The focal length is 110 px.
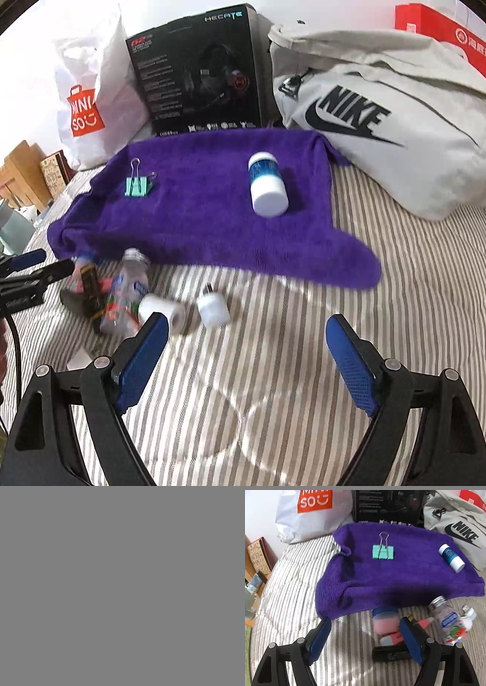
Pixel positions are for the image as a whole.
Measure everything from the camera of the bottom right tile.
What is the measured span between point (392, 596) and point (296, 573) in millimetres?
198

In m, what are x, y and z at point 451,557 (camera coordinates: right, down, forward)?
(0.206, -0.074, 0.198)

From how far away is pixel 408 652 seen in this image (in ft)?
0.348

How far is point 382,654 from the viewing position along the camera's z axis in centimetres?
10.8

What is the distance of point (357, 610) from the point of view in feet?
0.506

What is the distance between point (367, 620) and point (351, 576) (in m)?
0.072

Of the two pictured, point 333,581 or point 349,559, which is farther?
point 349,559

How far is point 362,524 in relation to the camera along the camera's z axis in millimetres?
247

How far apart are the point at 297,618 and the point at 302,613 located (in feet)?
0.042

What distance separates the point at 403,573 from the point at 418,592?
0.209ft

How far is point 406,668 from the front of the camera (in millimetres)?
108

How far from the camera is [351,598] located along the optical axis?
0.134 metres

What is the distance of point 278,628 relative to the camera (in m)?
0.132

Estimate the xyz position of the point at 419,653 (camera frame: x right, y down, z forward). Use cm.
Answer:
(3.9, 4.6, 6.0)

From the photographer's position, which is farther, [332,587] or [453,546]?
[453,546]

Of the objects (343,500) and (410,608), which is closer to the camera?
(410,608)

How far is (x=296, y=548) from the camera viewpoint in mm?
252
